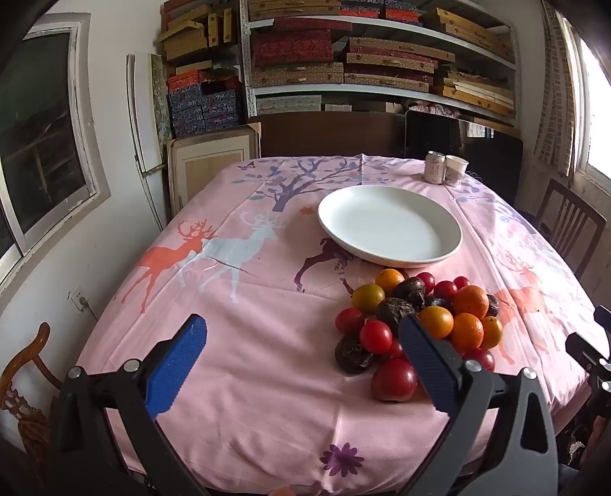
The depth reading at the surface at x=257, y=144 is 1.27 meters.
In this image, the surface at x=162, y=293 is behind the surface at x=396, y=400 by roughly 0.12 meters.
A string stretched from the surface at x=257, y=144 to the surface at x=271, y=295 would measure 1.21 meters.
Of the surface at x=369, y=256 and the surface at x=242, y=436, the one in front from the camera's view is the surface at x=242, y=436.
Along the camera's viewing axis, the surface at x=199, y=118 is 1.30 meters out.
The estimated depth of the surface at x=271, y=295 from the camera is 0.29 meters.
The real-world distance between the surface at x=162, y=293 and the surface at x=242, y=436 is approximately 0.22 meters.
